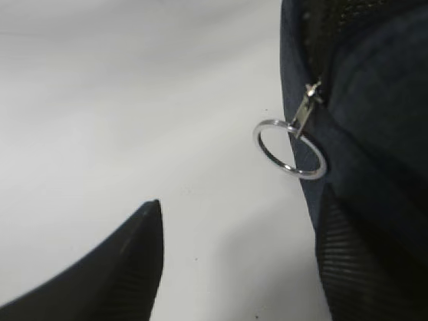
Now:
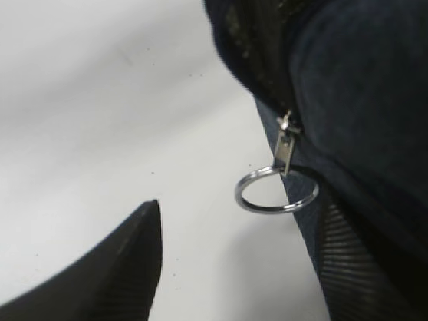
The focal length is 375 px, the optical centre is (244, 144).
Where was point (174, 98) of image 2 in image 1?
[192, 58]
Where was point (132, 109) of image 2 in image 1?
[151, 61]
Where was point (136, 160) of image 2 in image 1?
[150, 110]
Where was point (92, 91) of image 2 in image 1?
[113, 39]
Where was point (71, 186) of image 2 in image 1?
[88, 124]
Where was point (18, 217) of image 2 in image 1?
[35, 145]
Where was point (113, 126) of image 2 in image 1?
[131, 75]
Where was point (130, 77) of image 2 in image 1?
[151, 31]
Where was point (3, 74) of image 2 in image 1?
[25, 7]
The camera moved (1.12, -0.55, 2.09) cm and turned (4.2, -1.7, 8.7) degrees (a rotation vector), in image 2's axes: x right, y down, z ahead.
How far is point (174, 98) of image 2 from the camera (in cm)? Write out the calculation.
Match in image 1: (192, 58)
Lens distortion: small
Corrected for the turn = (192, 58) rotated by (-4.2, 1.7, -8.7) degrees = (194, 95)
Parallax in x = 194 − 174 = 20 px
Pixels from centre = 194 − 244 = -50 px
Depth = (focal length × move right − pixels from centre × move ahead) / parallax = (375 × 1.12 − (-50) × 2.09) / 20 = (420 − (-104.5)) / 20 = 524.5 / 20 = 26.2 cm
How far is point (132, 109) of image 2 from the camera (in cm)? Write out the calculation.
Match in image 1: (151, 61)
Lens distortion: small
Corrected for the turn = (151, 61) rotated by (-4.2, 1.7, -8.7) degrees = (155, 104)
Parallax in x = 155 − 132 = 23 px
Pixels from centre = 155 − 244 = -89 px
Depth = (focal length × move right − pixels from centre × move ahead) / parallax = (375 × 1.12 − (-89) × 2.09) / 23 = (420 − (-186.01)) / 23 = 606.01 / 23 = 26.3 cm
